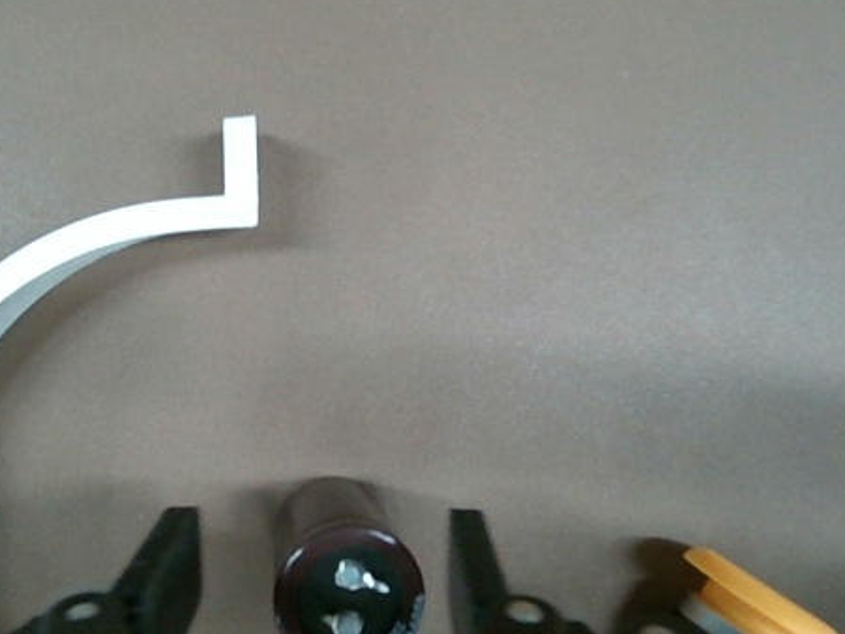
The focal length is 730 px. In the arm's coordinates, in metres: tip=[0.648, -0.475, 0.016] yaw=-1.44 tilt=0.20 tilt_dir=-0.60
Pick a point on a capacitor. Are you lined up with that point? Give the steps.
Capacitor: pixel (349, 595)
Where the gripper would land: (321, 571)
Error right in the picture ≈ 0.003 m
Error up in the picture ≈ 0.005 m, after correcting for the viewing angle (in raw pixels, the point is below the landing spot)
Picture right, in the arm's axes = (cos(yaw), sin(yaw)) = (cos(-1.44), sin(-1.44)) = (0.130, -0.991)
Picture up, in the arm's axes = (-sin(yaw), cos(yaw)) = (0.991, 0.130)
Move = error right × picture right + error up × picture up = 0.003 × (0.130, -0.991) + 0.005 × (0.991, 0.130) = (0.005, -0.002) m
New position = tip + move = (0.648, -0.475) + (0.005, -0.002) = (0.653, -0.477) m
Length of the move = √(0.005² + (-0.002)²) = 0.005 m
Lined up (within 0.02 m)? 0.005 < 0.02, so yes
